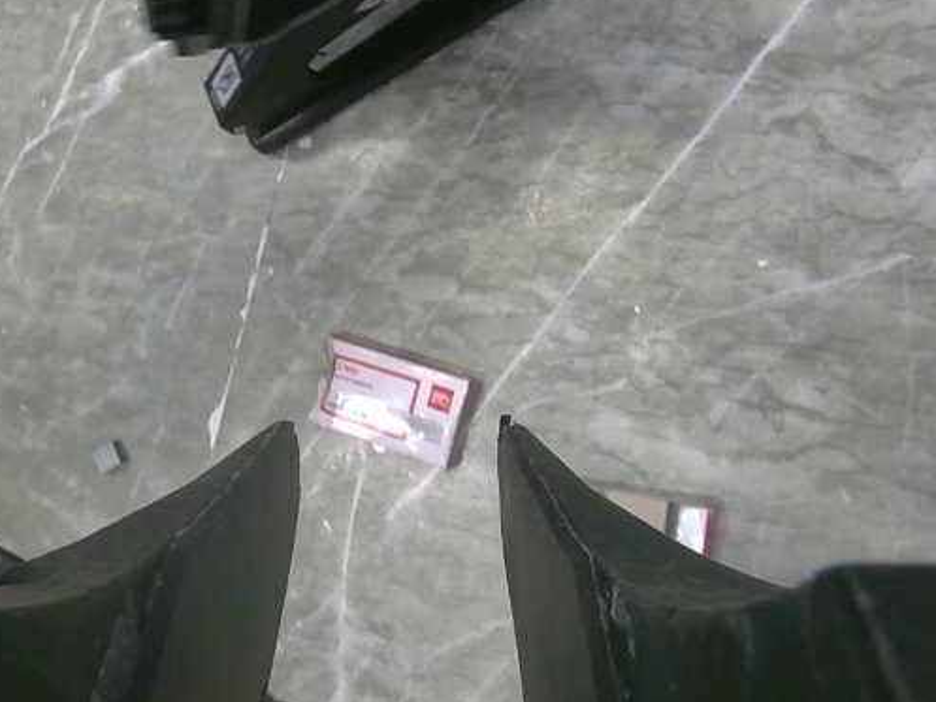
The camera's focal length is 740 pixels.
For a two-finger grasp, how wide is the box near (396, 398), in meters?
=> Around 0.042 m, I'd say.
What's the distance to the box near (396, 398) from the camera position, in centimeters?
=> Its depth is about 31.3 cm.
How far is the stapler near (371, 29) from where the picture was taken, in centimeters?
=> The depth is 29.4 cm.
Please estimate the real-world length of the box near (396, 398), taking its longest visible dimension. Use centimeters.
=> Roughly 6.4 cm.
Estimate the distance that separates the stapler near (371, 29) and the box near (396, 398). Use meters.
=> I'd say 0.150 m.
